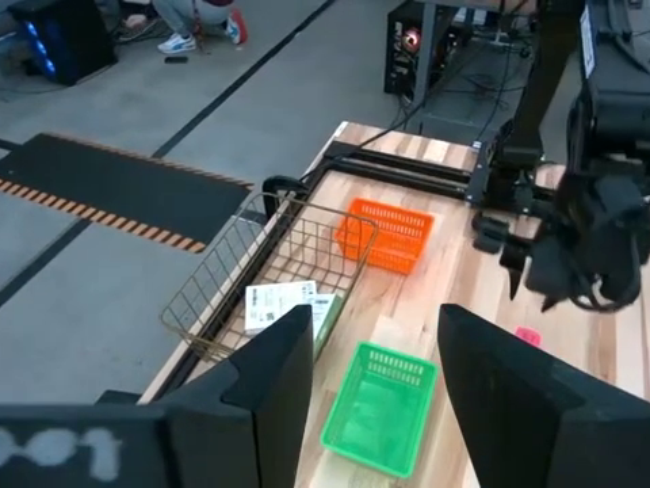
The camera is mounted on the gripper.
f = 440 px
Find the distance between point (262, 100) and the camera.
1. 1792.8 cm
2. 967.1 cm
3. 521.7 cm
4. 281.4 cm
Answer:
4
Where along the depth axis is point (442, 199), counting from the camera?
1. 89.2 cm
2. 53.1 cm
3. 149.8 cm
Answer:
1
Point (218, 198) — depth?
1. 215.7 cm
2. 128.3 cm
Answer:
1
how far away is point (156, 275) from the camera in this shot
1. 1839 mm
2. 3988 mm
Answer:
1
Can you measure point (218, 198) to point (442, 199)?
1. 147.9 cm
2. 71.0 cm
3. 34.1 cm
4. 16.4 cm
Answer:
1
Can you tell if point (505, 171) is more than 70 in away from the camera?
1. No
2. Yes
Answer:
1
